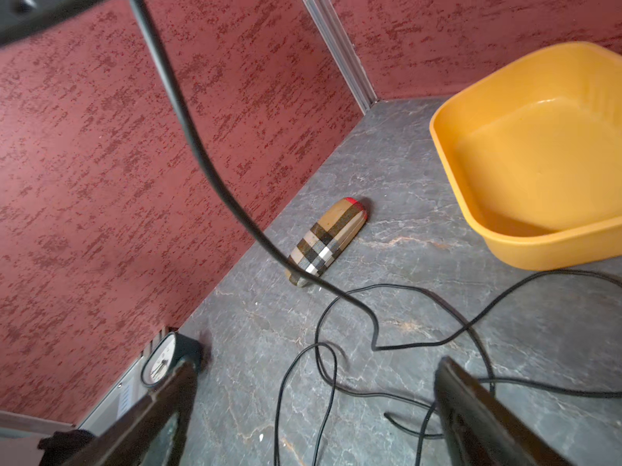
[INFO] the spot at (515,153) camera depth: 0.319 m
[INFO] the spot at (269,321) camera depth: 0.422 m
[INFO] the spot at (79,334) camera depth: 0.551 m
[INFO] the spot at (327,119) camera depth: 0.655 m
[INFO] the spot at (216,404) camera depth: 0.390 m
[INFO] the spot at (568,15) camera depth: 0.300 m
